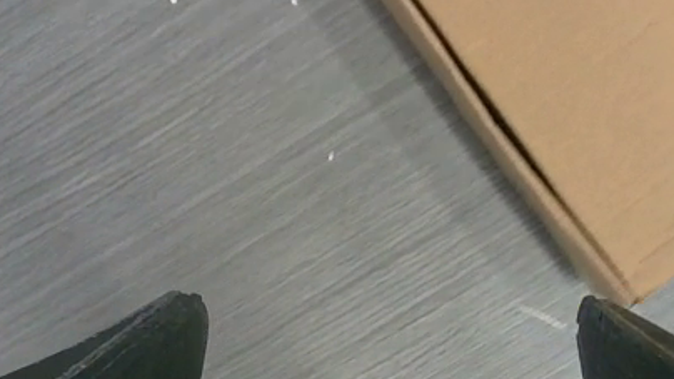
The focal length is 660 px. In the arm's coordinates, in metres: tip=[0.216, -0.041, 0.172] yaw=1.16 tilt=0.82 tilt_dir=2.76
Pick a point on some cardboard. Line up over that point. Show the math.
Cardboard: pixel (668, 15)
Spot straight below the gripper: (406, 247)
Gap right in the picture ≈ 0.097 m
Gap up in the picture ≈ 0.090 m
Picture right, in the arm's axes = (cos(yaw), sin(yaw)) = (cos(1.16), sin(1.16)) = (0.399, 0.917)
Picture up, in the arm's axes = (-sin(yaw), cos(yaw)) = (-0.917, 0.399)
Move = gap right × picture right + gap up × picture up = 0.097 × (0.399, 0.917) + 0.090 × (-0.917, 0.399) = (-0.044, 0.125) m
Goal = tip + move = (0.216, -0.041) + (-0.044, 0.125) = (0.172, 0.084) m
Length of the move = √((-0.044)² + 0.125²) = 0.133 m
Already lined up (within 0.02 m)? 0.133 ≥ 0.02, so no
